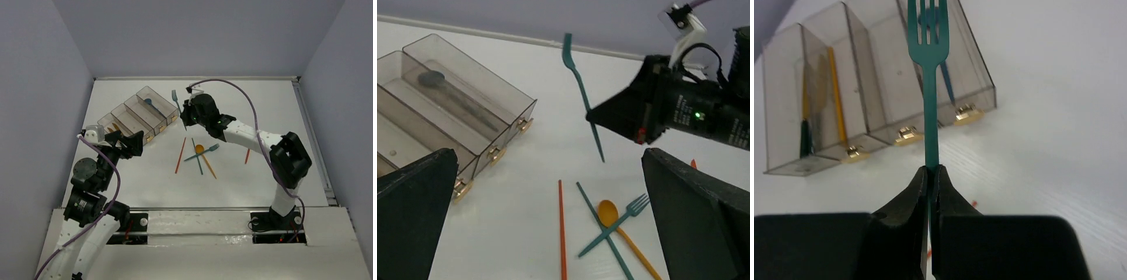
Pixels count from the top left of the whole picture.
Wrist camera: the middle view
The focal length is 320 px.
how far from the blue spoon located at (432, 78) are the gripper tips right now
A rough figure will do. 0.43 m
